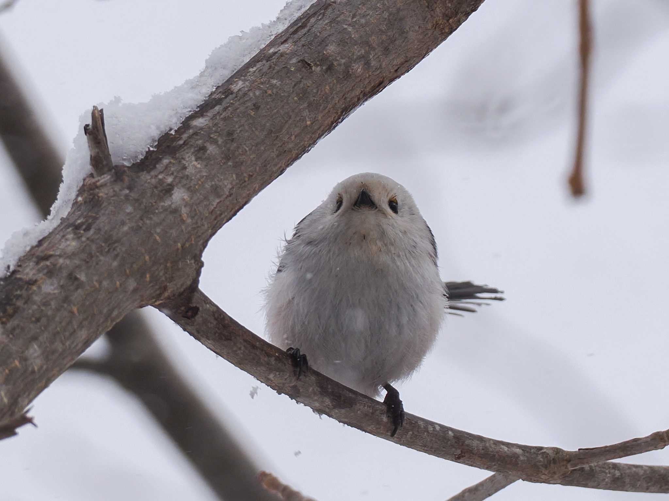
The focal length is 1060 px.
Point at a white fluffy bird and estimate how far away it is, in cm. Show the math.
Pixel: (360, 289)
Endpoints: (366, 173), (392, 433)
Size in pixels = √((392 − 366)² + (433 − 173)²) = 261 px
Physical size ≈ 7.7 cm
Depth = focal length × physical size ÷ size in pixels = 1060 × 7.7 ÷ 261 = 31.3 cm
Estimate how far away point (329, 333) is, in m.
0.309
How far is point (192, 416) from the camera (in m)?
0.338
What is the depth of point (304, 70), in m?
0.244
